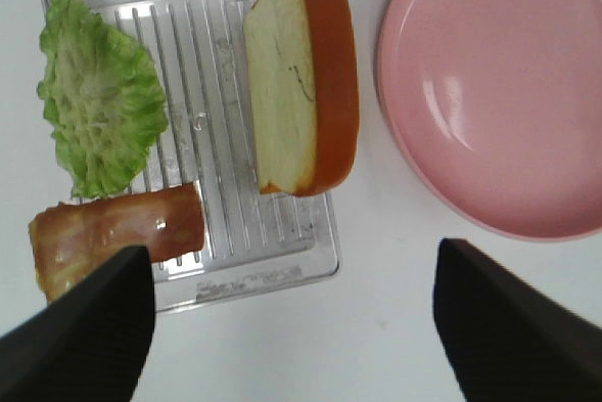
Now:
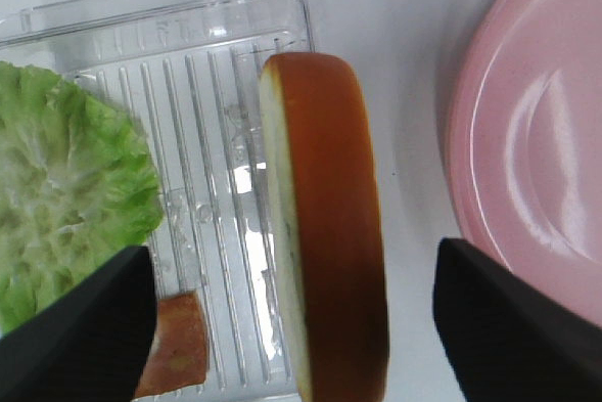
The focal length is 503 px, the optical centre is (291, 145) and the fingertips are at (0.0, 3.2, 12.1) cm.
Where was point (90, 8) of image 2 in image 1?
out of view
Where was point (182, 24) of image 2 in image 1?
out of view
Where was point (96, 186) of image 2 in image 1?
[116, 97]
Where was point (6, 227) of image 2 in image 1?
[65, 108]
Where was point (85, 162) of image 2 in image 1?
[107, 78]
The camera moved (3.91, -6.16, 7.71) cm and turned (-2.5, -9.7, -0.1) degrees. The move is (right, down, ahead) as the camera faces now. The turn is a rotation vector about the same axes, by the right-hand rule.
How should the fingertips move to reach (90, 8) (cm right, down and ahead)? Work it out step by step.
In image 1: out of view, so can't triangulate
Depth ≈ 20.0 cm
Right of the camera = (x - centre x) · depth / focal length = (90 - 291) · 20.0 / 503 = -8.0 cm
Down from the camera = (y - centre y) · depth / focal length = (8 - 145) · 20.0 / 503 = -5.4 cm
From the fingertips = (right, down, depth) - fingertips = (-8.0, -5.4, 20.0) - (0.0, 3.2, 12.1) = (-8.0, -8.6, 7.9) cm
Would the fingertips close on that exact spot? no
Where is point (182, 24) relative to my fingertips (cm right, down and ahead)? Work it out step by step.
In image 1: out of view, so can't triangulate
Depth ≈ 21.4 cm
Right of the camera = (x - centre x) · depth / focal length = (182 - 291) · 21.4 / 503 = -4.6 cm
Down from the camera = (y - centre y) · depth / focal length = (24 - 145) · 21.4 / 503 = -5.1 cm
From the fingertips = (right, down, depth) - fingertips = (-4.6, -5.1, 21.4) - (0.0, 3.2, 12.1) = (-4.6, -8.3, 9.3) cm
Would the fingertips close on that exact spot? no
